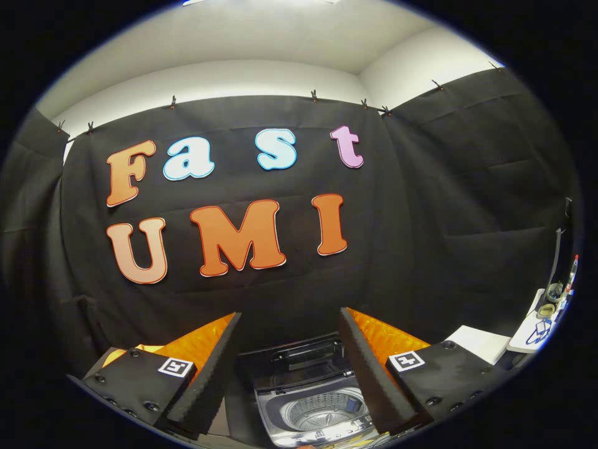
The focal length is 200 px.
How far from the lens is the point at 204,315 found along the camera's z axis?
0.718 meters

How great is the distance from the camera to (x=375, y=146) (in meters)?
1.131

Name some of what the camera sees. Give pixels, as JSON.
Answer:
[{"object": "pale ribbed drum", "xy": [324, 413]}, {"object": "bottle", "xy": [572, 273]}]

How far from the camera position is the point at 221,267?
30.14 inches

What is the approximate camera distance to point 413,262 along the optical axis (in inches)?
45.23

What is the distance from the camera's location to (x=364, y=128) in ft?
3.657

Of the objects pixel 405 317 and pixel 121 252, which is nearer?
pixel 121 252

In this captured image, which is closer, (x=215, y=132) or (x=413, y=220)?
(x=215, y=132)

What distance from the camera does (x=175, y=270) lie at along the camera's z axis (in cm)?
69.6

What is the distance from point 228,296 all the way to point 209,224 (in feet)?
1.180

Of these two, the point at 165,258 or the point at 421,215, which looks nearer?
the point at 165,258

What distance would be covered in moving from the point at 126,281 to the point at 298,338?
2.927ft

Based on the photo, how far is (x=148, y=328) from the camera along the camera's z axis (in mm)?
611

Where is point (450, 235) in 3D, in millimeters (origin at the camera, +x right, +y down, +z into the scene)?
(890, 65, 919)

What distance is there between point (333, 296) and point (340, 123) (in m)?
1.117

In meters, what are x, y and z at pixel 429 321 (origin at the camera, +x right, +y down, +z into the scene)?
(0.888, 0.730, 0.965)

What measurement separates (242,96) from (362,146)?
779 mm

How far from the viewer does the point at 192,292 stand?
28.10 inches
